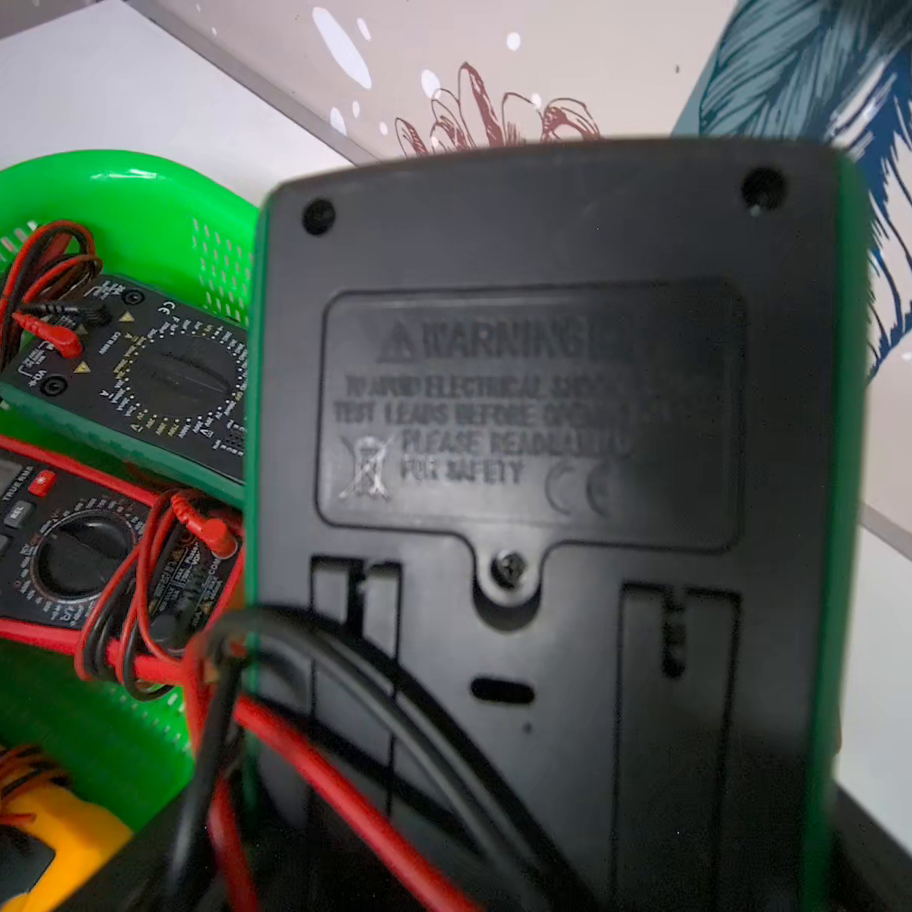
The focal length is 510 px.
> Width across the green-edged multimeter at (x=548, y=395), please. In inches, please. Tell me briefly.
I'd put it at 3.1 inches.
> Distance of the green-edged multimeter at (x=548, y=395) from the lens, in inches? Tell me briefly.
Somewhere near 2.5 inches.
